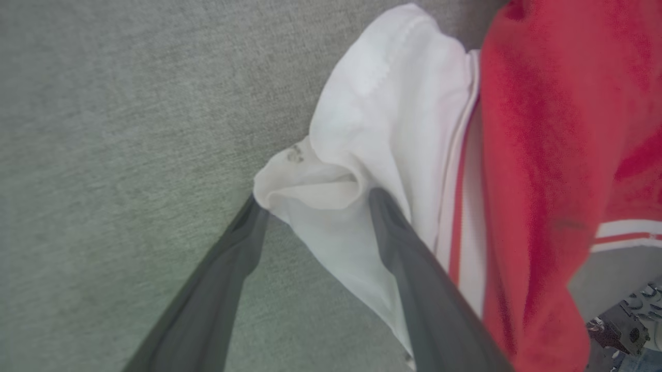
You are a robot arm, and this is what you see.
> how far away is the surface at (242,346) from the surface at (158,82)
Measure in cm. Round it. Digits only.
11
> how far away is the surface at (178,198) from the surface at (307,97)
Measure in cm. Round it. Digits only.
6
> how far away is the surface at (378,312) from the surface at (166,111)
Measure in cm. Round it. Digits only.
12
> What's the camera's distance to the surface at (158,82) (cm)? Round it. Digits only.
9
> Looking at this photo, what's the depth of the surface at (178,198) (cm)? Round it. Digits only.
10
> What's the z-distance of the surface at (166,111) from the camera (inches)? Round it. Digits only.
4
